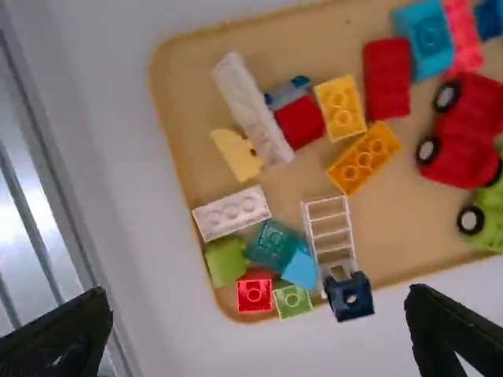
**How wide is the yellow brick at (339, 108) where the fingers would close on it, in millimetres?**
Approximately 33 mm

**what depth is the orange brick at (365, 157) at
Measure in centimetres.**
Approximately 26.7 cm

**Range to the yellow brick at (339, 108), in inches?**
Approximately 10.0 in

